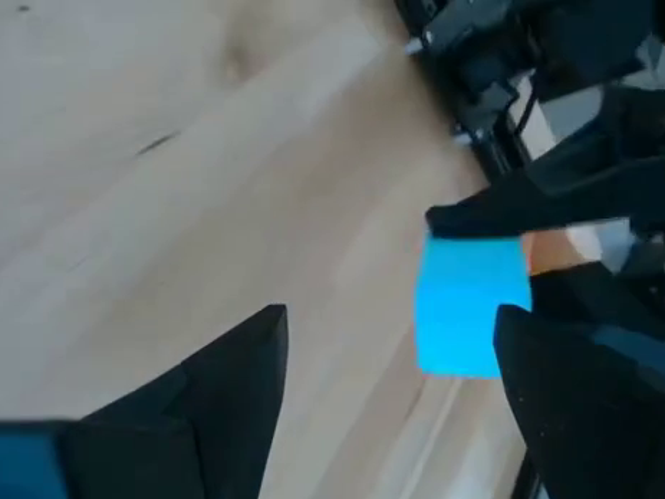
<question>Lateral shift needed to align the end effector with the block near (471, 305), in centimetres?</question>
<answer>For the block near (471, 305): 2.7 cm to the right.</answer>
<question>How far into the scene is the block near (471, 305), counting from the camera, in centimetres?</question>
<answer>Approximately 12.9 cm.</answer>
